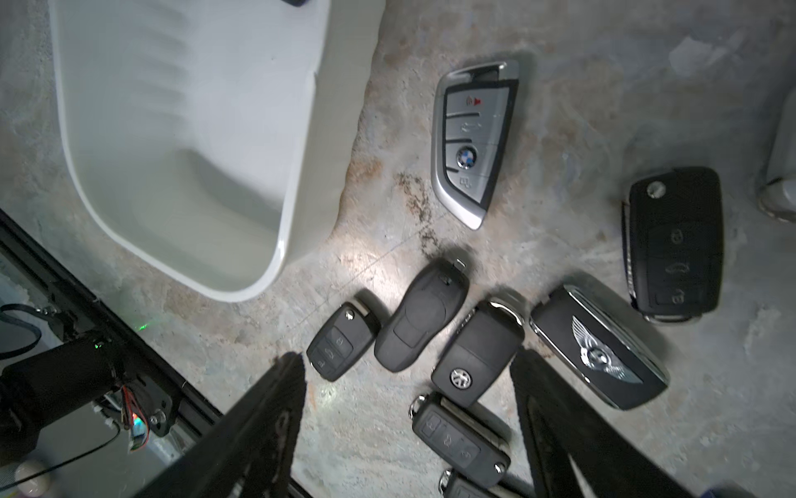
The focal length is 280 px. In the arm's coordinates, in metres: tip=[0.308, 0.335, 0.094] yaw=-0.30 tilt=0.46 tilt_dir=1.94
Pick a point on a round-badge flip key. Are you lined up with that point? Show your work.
Round-badge flip key: at (473, 358)
Spot straight below the gripper: (438, 329)
Gap right in the image: about 0.020 m
Gap up in the image: about -0.016 m
Image right, in the arm's axes = (cos(yaw), sin(yaw)) = (cos(-0.30), sin(-0.30)) = (0.955, -0.296)
Image up, in the arm's axes = (-sin(yaw), cos(yaw)) = (0.296, 0.955)
Move = gap right * image right + gap up * image up = 0.020 * (0.955, -0.296) + (-0.016) * (0.296, 0.955) = (0.014, -0.021) m
New position = tip + move = (0.308, 0.335) + (0.014, -0.021) = (0.322, 0.314) m
Distance to move = sqrt(0.014^2 + (-0.021)^2) = 0.025 m
Lined up (within 0.02 m)? 0.025 >= 0.02, so no
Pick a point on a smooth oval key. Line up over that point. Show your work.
Smooth oval key: at (420, 321)
Spot straight below the gripper: (438, 329)
Gap right in the image: about -0.010 m
Gap up in the image: about 0.003 m
Image right, in the arm's axes = (cos(yaw), sin(yaw)) = (cos(-0.30), sin(-0.30)) = (0.955, -0.296)
Image up, in the arm's axes = (-sin(yaw), cos(yaw)) = (0.296, 0.955)
Move = gap right * image right + gap up * image up = -0.010 * (0.955, -0.296) + 0.003 * (0.296, 0.955) = (-0.009, 0.006) m
New position = tip + move = (0.308, 0.335) + (-0.009, 0.006) = (0.299, 0.341) m
Distance to move = sqrt((-0.009)^2 + 0.006^2) = 0.011 m
Lined up already (within 0.02 m)? 0.011 < 0.02, so yes
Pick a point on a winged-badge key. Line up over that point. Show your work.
Winged-badge key: at (598, 348)
Spot straight below the gripper: (438, 329)
Gap right in the image: about 0.080 m
Gap up in the image: about -0.001 m
Image right, in the arm's axes = (cos(yaw), sin(yaw)) = (cos(-0.30), sin(-0.30)) = (0.955, -0.296)
Image up, in the arm's axes = (-sin(yaw), cos(yaw)) = (0.296, 0.955)
Move = gap right * image right + gap up * image up = 0.080 * (0.955, -0.296) + (-0.001) * (0.296, 0.955) = (0.076, -0.025) m
New position = tip + move = (0.308, 0.335) + (0.076, -0.025) = (0.384, 0.310) m
Distance to move = sqrt(0.076^2 + (-0.025)^2) = 0.080 m
Lined up already (within 0.02 m)? 0.080 >= 0.02, so no
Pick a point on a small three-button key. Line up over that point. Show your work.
Small three-button key: at (338, 345)
Spot straight below the gripper: (438, 329)
Gap right in the image: about -0.069 m
Gap up in the image: about -0.021 m
Image right, in the arm's axes = (cos(yaw), sin(yaw)) = (cos(-0.30), sin(-0.30)) = (0.955, -0.296)
Image up, in the arm's axes = (-sin(yaw), cos(yaw)) = (0.296, 0.955)
Move = gap right * image right + gap up * image up = -0.069 * (0.955, -0.296) + (-0.021) * (0.296, 0.955) = (-0.072, 0.000) m
New position = tip + move = (0.308, 0.335) + (-0.072, 0.000) = (0.236, 0.335) m
Distance to move = sqrt((-0.072)^2 + 0.000^2) = 0.072 m
Lined up already (within 0.02 m)? 0.072 >= 0.02, so no
